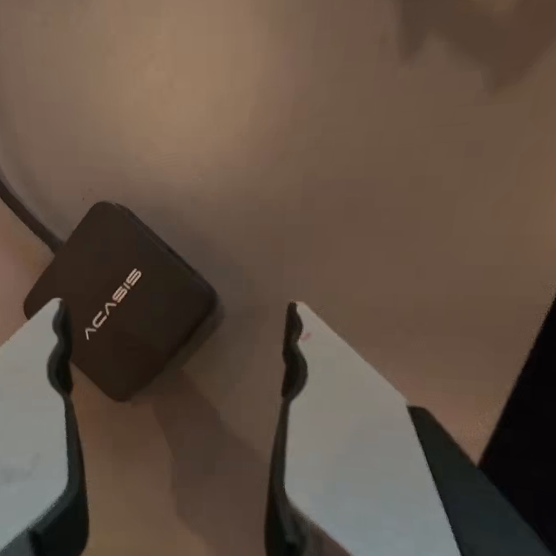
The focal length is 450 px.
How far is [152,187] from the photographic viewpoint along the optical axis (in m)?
0.18

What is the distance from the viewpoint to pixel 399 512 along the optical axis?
0.233 feet

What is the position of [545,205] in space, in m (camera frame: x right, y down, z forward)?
(0.082, -0.021, 0.174)

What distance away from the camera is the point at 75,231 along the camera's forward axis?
0.16 m

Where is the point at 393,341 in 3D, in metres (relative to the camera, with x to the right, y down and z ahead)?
(0.040, 0.024, 0.175)

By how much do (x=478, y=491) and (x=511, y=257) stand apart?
0.369 ft

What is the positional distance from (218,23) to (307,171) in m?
0.06

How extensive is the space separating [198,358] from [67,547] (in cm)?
11.5

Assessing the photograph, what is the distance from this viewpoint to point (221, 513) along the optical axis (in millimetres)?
178

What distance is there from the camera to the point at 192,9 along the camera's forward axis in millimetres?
175

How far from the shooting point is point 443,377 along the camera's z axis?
175mm

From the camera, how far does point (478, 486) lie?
7.9cm

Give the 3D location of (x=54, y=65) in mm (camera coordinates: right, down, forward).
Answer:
(-90, -83, 176)

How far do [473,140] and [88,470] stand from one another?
0.20 metres

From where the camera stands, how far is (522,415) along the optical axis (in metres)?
0.27

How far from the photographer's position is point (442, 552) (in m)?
0.07
